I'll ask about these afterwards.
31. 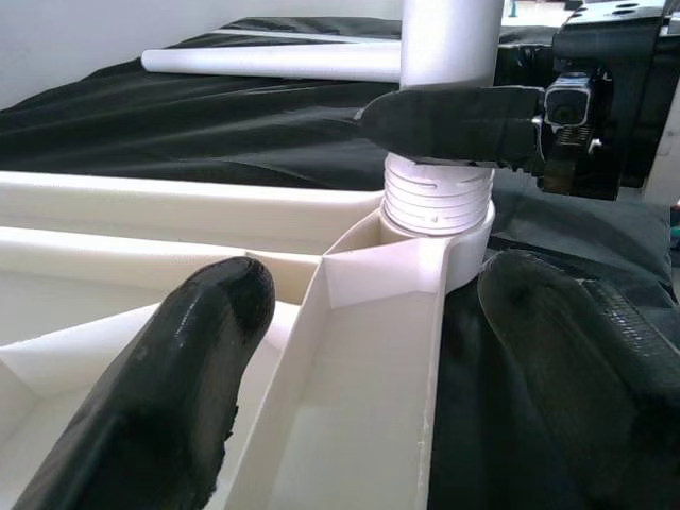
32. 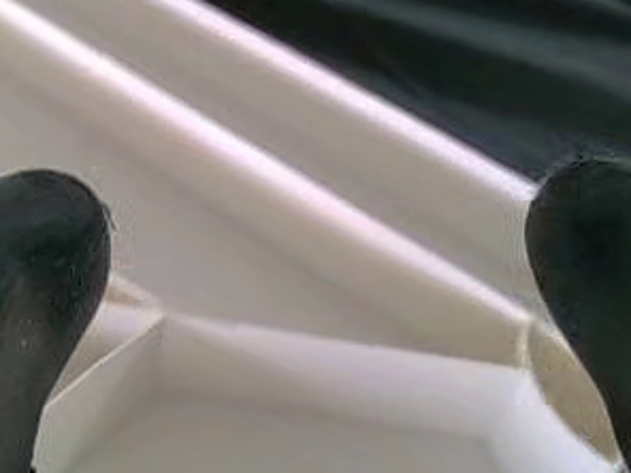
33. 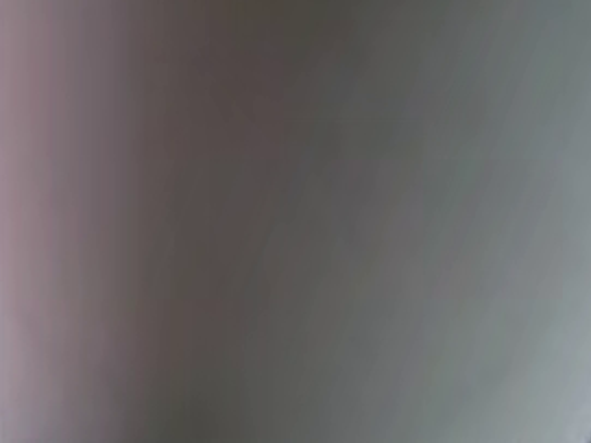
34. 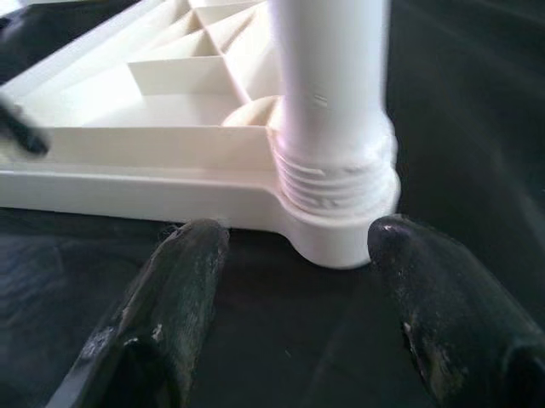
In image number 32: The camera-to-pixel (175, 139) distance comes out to 291 mm.
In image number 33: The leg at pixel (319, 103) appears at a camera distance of 52 mm.
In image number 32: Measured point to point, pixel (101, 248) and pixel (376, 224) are 175 mm apart.
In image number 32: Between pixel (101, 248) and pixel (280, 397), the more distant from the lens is pixel (280, 397).
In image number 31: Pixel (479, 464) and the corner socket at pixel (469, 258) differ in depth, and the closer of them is pixel (479, 464).
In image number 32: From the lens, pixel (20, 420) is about 76 mm away.
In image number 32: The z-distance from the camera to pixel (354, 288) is 262 mm.
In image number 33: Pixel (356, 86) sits 51 mm from the camera.
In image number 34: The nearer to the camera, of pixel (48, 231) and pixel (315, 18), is pixel (315, 18).
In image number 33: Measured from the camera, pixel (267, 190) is 55 mm away.
